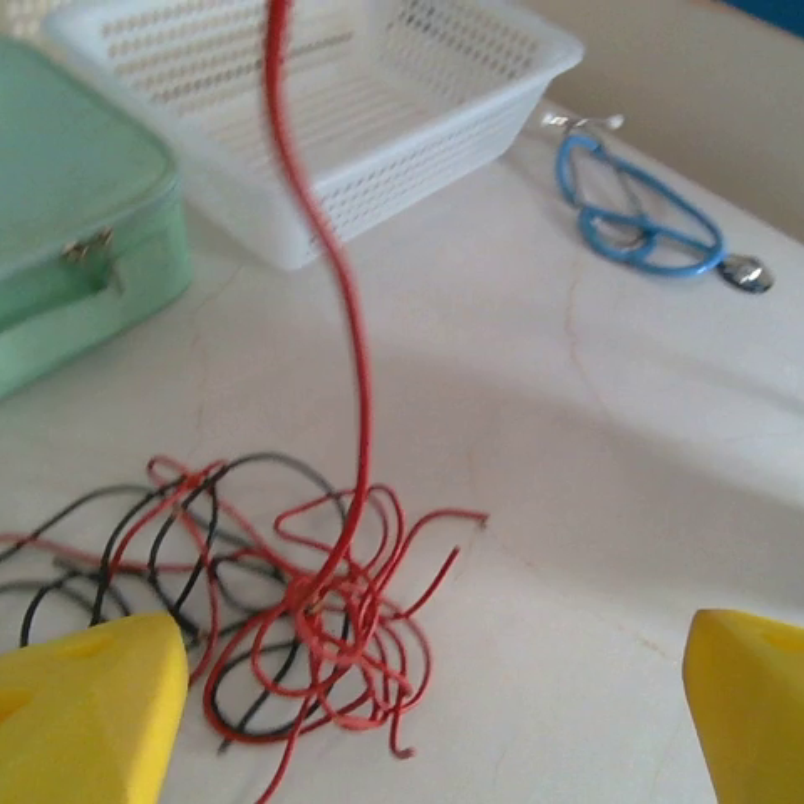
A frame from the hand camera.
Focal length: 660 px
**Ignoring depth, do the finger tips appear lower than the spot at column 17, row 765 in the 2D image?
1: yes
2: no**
2

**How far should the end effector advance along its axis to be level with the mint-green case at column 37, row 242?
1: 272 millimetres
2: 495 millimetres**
1

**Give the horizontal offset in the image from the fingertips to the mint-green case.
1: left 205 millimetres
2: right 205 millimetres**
1

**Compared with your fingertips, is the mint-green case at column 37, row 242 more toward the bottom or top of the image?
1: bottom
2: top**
2

